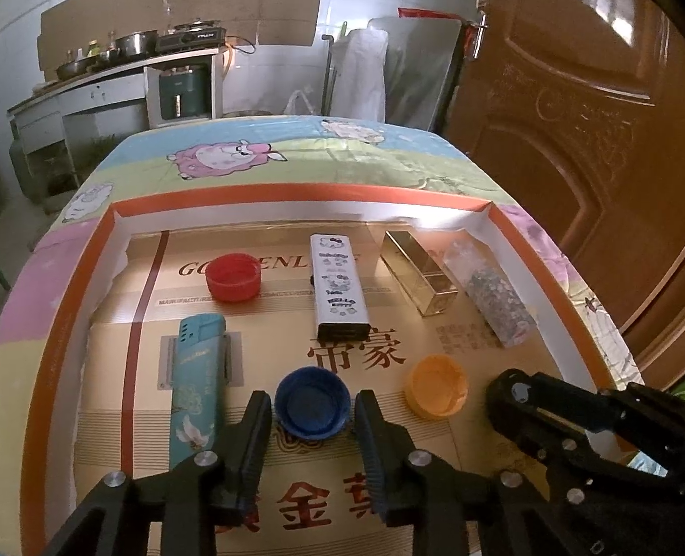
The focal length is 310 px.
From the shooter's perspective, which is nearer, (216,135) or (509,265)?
(509,265)

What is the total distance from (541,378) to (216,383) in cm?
16.2

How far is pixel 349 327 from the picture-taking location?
0.141 metres

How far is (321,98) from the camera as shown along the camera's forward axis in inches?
65.78

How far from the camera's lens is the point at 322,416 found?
4.56 inches

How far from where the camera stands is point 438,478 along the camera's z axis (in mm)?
63

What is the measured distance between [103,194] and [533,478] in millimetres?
405

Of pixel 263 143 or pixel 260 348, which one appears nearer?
pixel 260 348

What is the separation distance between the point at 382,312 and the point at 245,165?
21.6 centimetres

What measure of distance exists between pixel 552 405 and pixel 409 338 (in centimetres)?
9.1

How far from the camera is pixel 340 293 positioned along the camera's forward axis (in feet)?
0.508

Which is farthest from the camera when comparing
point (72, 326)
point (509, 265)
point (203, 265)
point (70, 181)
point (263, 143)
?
point (70, 181)

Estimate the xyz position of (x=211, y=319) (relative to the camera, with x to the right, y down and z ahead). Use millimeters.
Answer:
(-58, 18, 128)

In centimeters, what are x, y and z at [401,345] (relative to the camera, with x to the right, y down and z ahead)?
(3.0, 3.4, 15.5)

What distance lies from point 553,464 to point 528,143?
758 mm

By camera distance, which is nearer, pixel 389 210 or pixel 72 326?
pixel 72 326

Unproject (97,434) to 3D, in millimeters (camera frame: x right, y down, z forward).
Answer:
(-108, 66, 91)

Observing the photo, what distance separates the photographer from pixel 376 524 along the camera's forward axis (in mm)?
93

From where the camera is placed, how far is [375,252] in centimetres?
20.7

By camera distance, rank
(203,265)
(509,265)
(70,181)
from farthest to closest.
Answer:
1. (70,181)
2. (509,265)
3. (203,265)

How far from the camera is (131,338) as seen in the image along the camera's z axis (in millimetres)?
127

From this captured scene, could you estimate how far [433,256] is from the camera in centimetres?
21.5

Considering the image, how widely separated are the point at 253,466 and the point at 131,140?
486 mm
